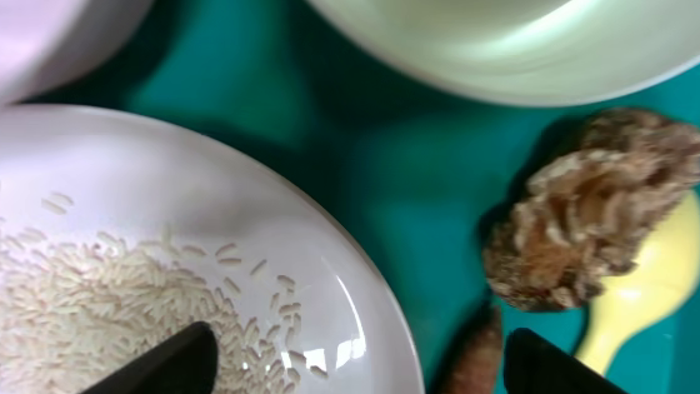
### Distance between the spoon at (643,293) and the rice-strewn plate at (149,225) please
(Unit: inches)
6.1 inches

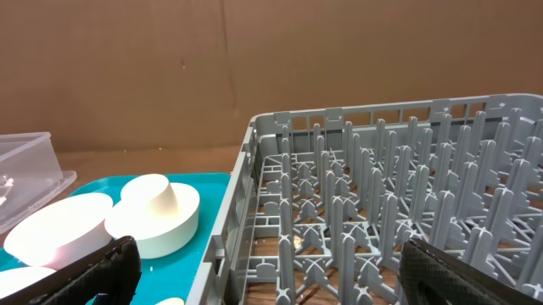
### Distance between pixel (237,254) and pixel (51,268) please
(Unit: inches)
9.3 inches

